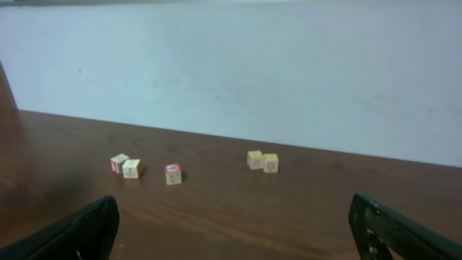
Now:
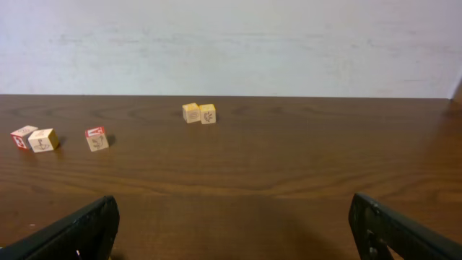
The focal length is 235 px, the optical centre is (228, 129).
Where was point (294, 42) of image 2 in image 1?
[363, 102]
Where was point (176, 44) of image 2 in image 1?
[248, 95]
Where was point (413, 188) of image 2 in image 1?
out of view
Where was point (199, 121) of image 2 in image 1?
[262, 169]
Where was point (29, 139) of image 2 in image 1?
[123, 166]
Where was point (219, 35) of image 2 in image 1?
[288, 90]
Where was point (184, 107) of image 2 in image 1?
[249, 153]
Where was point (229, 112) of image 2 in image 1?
[290, 162]
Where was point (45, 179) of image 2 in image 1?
[131, 204]
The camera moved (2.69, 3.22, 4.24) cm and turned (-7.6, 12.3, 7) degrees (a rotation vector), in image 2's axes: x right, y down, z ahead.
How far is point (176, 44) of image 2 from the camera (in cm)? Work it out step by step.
Match in image 1: (248, 95)
Lens distortion: small
With the camera's turn undone = (248, 95) rotated by (7.6, -12.3, -7) degrees = (191, 63)
Disparity in y = 63 − 44 = 19 px
Pixels from centre = 63 − 129 = -66 px
Depth = (focal length × move down − pixels from centre × move ahead) ÷ disparity = (235 × 3.22 − (-66) × 4.24) ÷ 19 = (756.7 − (-279.84)) ÷ 19 = 1036.54 ÷ 19 = 54.6 cm
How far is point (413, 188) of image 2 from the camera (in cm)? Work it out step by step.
Match in image 1: out of view, so can't triangulate
Depth by eye ≈ 32.6 cm
